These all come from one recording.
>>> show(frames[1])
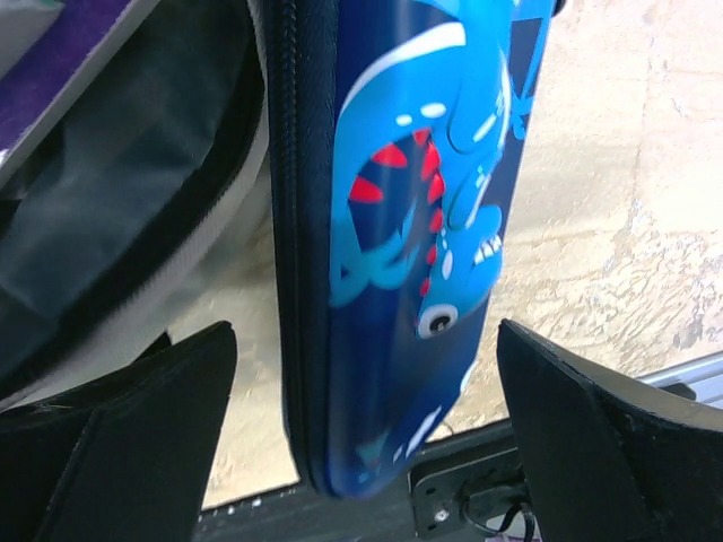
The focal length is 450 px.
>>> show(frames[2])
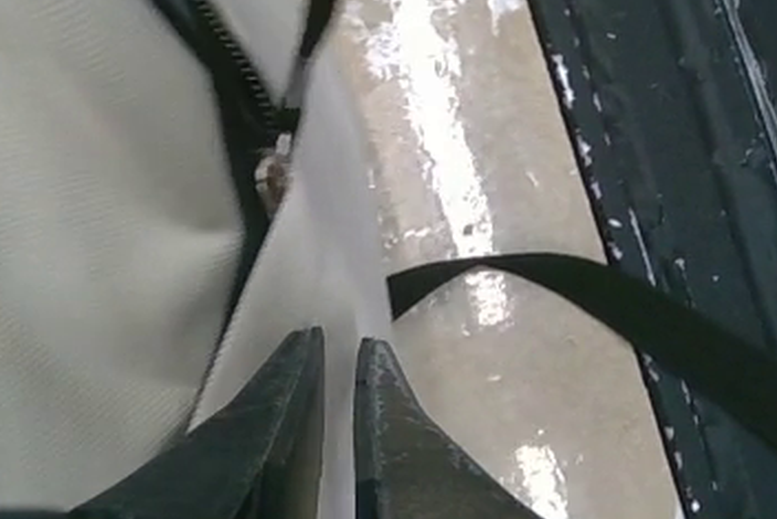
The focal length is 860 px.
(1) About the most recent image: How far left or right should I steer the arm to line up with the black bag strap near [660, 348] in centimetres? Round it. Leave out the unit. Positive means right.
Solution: +9
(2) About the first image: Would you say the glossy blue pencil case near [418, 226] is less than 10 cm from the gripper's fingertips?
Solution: Yes.
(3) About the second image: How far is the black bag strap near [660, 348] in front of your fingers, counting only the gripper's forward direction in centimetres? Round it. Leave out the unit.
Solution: 7
